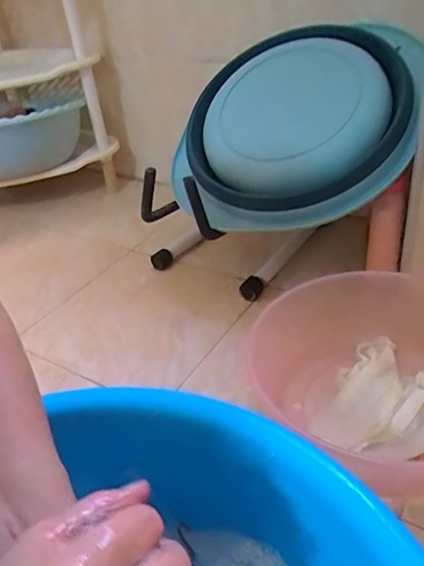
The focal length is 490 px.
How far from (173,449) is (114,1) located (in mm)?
959

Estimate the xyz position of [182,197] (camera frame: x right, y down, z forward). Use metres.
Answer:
(-0.044, -0.128, 0.737)

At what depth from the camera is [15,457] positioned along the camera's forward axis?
0.286m

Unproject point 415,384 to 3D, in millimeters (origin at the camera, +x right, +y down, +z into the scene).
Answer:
(235, 117, 563)

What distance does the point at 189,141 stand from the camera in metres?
0.775

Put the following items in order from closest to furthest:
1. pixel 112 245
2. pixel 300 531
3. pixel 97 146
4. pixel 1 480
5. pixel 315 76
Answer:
1. pixel 1 480
2. pixel 300 531
3. pixel 315 76
4. pixel 112 245
5. pixel 97 146

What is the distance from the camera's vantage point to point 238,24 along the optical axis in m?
0.855

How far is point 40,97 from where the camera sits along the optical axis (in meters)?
1.285

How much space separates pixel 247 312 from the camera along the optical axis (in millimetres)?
762

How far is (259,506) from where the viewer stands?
1.243ft

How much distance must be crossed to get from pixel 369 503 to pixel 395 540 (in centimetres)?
2.5

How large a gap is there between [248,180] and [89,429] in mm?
415

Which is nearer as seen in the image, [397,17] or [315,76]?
[397,17]

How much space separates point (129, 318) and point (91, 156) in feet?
1.679

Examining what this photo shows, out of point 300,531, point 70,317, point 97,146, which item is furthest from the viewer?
point 97,146

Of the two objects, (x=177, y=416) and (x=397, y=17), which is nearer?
(x=177, y=416)

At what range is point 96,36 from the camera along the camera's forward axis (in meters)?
1.052

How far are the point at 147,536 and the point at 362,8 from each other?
774 mm

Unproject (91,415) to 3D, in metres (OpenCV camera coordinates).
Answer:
(-0.105, 0.115, 0.429)

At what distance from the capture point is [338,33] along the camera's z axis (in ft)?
2.367

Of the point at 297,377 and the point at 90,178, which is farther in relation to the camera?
the point at 90,178

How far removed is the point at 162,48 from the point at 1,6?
1.568 feet

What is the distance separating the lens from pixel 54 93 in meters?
1.267
